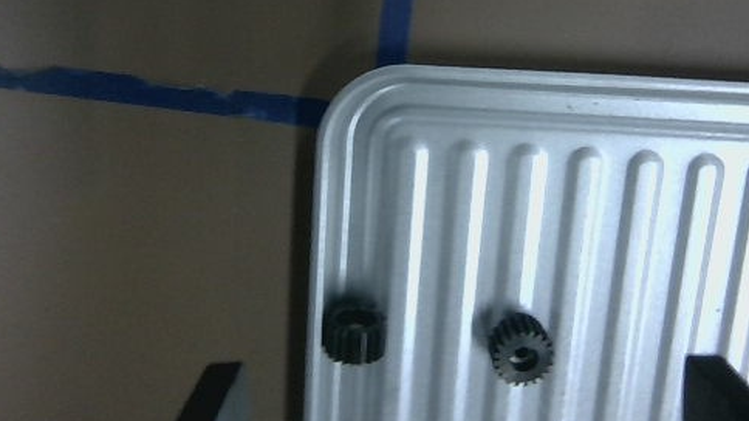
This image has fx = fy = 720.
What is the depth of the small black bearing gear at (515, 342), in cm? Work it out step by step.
Real size: about 2.2 cm
Edges: (502, 321), (537, 377)
Size in pixels = sqrt((537 - 502)^2 + (377 - 321)^2) = 66 px
Depth = focal length * real size / size in pixels = 720 * 2.2 / 66 = 24.0 cm
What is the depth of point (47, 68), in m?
0.24
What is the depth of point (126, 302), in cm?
25.8
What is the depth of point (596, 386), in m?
0.26
